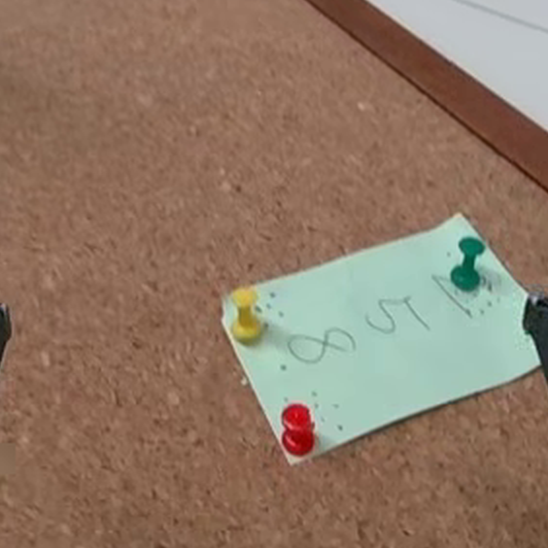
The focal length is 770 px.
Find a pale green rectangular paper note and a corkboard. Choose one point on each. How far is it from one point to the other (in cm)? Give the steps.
Pale green rectangular paper note: at (372, 339), depth: about 19.1 cm
Corkboard: at (100, 115), depth: about 25.9 cm
Gap in the image plane: about 10.3 cm
Depth gap = 25.9 - 19.1 = 6.8 cm
Total distance = sqrt(gap in the image plane^2 + depth gap^2) = sqrt(10.3^2 + 6.8^2) = 12.3 cm
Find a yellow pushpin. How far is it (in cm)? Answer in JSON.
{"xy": [247, 329], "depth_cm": 19.1}
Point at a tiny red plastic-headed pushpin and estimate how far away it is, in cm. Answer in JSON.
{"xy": [300, 426], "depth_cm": 16.8}
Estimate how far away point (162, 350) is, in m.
0.195
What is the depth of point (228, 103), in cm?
25.9
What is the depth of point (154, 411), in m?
0.183
